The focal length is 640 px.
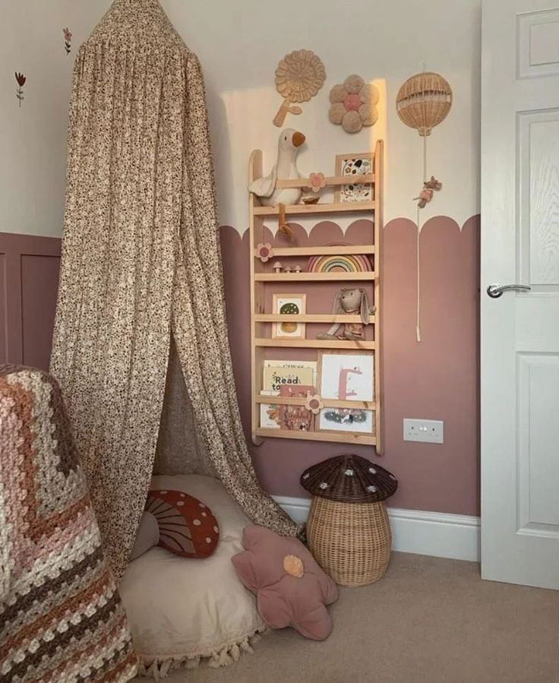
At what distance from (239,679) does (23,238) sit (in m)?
1.59

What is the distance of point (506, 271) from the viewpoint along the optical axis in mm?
2258

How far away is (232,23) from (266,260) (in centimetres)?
102

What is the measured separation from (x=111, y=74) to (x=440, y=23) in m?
1.24

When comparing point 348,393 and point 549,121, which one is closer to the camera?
point 549,121

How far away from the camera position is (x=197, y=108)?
7.48ft

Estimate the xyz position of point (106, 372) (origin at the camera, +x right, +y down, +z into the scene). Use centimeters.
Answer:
(-55, 10, 204)

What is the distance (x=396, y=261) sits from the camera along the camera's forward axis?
2539mm

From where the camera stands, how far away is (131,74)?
215 cm

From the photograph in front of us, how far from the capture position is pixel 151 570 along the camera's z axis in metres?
2.00

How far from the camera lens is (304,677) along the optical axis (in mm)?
1794

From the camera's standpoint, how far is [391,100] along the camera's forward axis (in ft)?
8.19

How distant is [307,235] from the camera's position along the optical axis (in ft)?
8.68

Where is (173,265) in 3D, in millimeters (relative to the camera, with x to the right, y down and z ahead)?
(-351, -252, 2125)

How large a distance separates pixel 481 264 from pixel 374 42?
0.98 metres

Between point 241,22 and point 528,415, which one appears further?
point 241,22

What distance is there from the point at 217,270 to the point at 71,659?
4.81 feet

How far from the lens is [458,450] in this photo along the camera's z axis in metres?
2.52

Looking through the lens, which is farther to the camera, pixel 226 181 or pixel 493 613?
pixel 226 181

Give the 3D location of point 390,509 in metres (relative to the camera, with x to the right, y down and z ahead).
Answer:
(0.46, 0.69, 2.63)

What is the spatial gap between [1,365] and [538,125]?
6.21 feet
